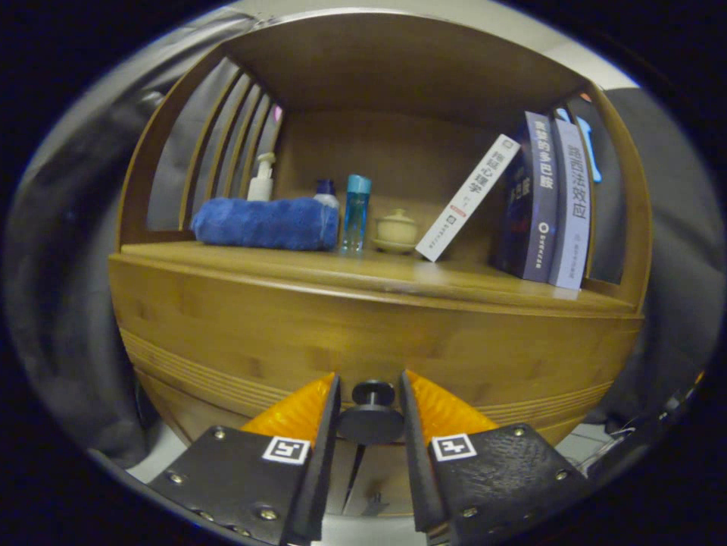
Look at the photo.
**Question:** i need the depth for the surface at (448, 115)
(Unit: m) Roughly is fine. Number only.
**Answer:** 0.41

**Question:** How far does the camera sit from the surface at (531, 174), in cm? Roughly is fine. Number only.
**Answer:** 23

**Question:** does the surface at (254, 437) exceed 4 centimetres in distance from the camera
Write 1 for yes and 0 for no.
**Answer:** 1

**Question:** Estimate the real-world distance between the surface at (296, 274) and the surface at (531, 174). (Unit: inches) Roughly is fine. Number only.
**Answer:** 11

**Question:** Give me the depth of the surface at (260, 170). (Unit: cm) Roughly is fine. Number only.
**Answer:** 39

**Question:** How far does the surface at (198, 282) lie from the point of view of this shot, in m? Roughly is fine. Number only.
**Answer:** 0.14

